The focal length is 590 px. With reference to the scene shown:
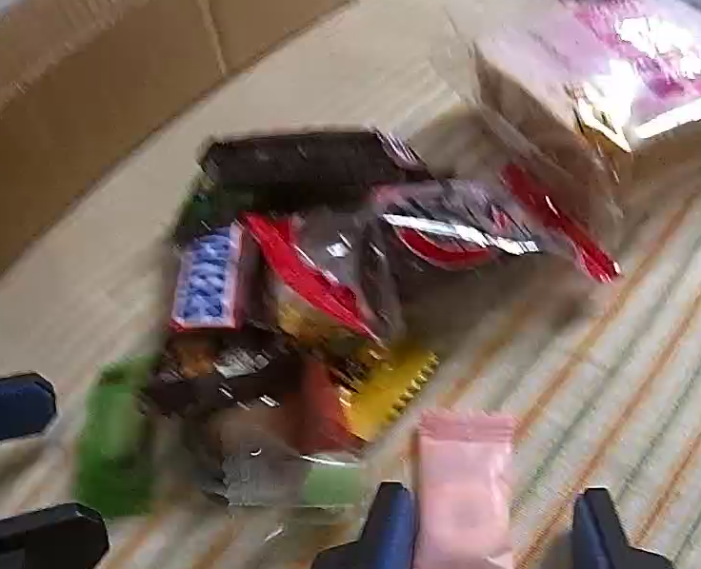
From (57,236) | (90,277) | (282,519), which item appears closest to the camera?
(282,519)

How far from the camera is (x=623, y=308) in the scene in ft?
0.489

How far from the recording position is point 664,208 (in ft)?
0.554

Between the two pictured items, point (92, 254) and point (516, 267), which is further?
point (92, 254)

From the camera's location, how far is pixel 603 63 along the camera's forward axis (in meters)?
0.166

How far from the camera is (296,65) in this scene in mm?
270

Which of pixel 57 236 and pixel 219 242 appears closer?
pixel 219 242

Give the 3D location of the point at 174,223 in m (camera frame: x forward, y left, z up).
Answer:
(0.212, 0.066, 0.023)

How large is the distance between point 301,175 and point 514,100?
6.9cm

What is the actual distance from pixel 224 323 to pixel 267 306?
1.1 cm

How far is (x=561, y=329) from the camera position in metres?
0.150

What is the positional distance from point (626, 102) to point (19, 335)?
0.219 m

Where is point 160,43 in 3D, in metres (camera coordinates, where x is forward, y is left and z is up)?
(0.228, 0.085, 0.102)

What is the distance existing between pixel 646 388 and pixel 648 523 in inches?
1.43

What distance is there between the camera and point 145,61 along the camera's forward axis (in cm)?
22.8

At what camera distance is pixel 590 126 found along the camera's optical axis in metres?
0.148

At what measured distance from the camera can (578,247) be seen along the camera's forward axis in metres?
0.153

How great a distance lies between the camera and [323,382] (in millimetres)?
136

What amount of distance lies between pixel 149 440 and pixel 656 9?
0.223 meters

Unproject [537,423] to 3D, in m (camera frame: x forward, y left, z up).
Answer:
(0.135, -0.045, -0.034)

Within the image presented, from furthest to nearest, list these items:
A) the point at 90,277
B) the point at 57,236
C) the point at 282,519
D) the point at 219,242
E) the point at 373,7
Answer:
the point at 373,7, the point at 57,236, the point at 90,277, the point at 219,242, the point at 282,519

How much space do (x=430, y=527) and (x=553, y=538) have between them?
1.10 inches

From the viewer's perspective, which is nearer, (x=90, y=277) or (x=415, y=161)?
(x=415, y=161)
